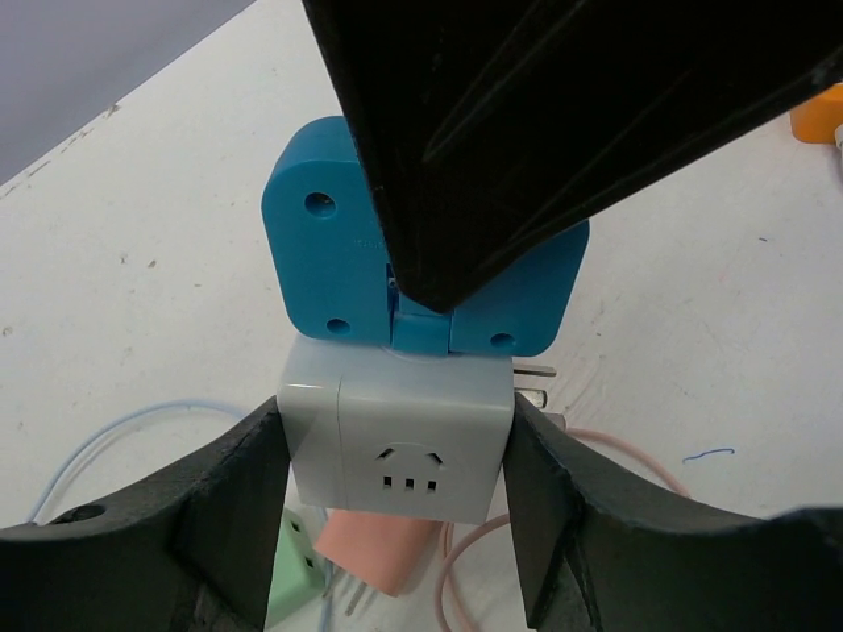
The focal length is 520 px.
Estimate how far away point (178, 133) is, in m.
0.439
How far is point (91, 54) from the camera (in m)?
0.487
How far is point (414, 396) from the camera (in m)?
0.124
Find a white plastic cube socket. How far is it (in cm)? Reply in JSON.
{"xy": [397, 433], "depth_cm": 12.9}
